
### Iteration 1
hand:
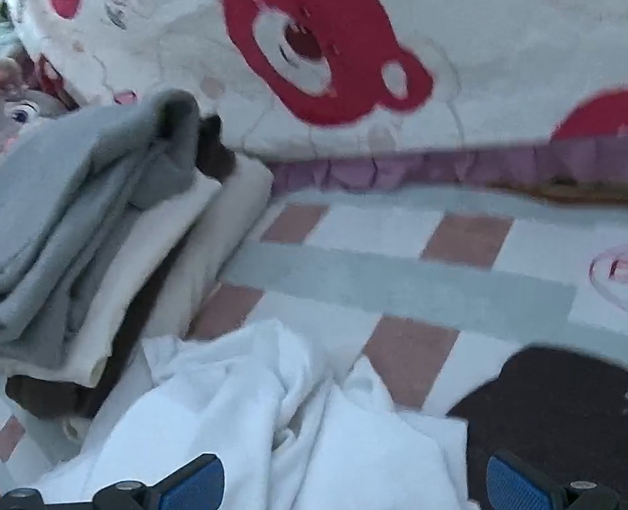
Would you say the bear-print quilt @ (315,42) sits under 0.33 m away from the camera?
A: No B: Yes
A: No
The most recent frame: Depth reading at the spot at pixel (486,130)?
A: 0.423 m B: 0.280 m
A: 0.423 m

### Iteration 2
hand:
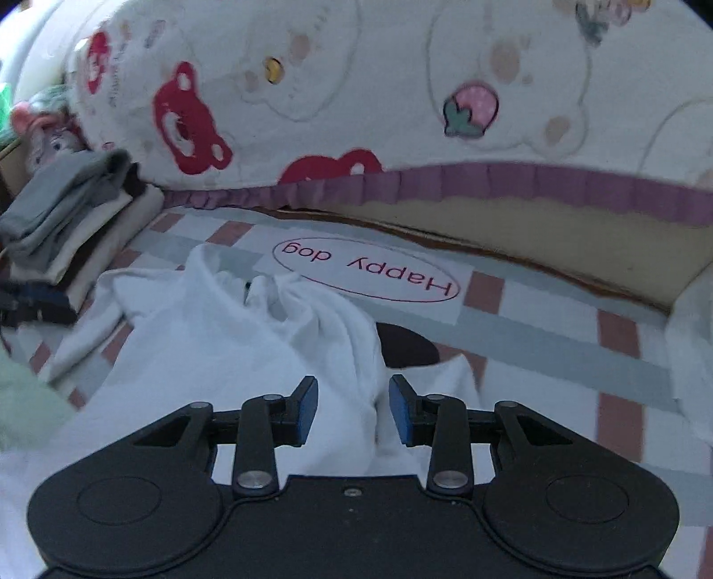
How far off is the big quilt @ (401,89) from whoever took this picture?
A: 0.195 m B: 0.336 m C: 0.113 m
B: 0.336 m

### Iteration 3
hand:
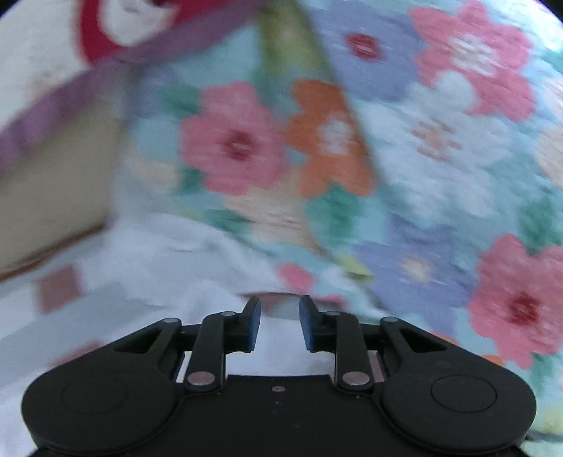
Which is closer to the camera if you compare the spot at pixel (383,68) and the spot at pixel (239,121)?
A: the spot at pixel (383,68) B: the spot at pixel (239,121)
A: the spot at pixel (383,68)
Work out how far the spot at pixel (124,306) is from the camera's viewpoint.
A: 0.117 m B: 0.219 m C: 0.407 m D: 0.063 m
B: 0.219 m
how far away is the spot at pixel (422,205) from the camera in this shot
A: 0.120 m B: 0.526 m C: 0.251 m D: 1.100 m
C: 0.251 m
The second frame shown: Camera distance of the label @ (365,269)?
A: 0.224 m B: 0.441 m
B: 0.441 m
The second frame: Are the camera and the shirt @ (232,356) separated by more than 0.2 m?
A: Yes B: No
A: Yes
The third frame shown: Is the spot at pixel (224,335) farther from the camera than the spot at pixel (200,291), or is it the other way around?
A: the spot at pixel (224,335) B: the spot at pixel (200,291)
B: the spot at pixel (200,291)
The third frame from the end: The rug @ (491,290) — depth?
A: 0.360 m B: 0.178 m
A: 0.360 m
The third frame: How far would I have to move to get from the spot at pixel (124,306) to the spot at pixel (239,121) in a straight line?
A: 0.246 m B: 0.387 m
A: 0.246 m
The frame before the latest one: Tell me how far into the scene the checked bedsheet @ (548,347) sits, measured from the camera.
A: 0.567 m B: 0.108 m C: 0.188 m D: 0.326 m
D: 0.326 m
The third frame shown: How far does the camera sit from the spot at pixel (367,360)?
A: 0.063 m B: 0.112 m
A: 0.063 m
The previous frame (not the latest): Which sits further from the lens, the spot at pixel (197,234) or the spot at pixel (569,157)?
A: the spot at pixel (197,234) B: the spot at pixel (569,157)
A: the spot at pixel (197,234)
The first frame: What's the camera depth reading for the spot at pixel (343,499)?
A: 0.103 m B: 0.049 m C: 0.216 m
C: 0.216 m
